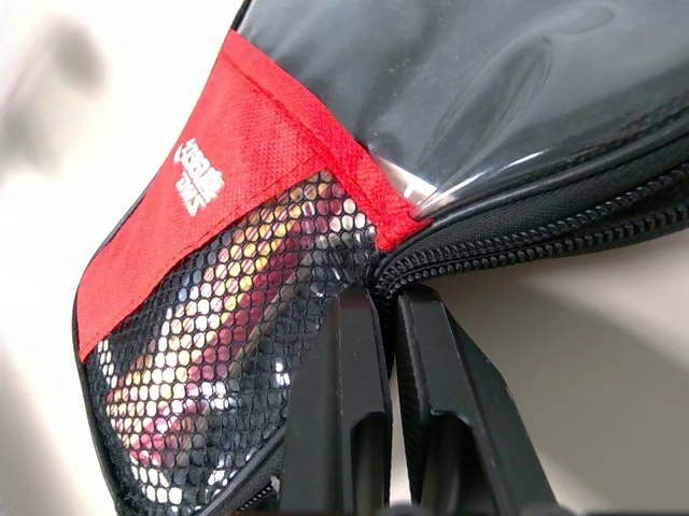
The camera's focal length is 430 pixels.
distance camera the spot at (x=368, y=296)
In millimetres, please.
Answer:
83 millimeters
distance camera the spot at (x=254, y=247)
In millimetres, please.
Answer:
123 millimeters
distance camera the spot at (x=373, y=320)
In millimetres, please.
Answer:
74 millimeters
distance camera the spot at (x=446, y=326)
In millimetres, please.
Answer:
72 millimeters
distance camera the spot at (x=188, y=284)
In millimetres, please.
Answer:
129 millimeters
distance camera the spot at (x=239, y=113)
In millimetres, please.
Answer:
126 millimeters
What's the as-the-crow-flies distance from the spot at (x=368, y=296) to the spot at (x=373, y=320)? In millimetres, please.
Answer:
9 millimeters
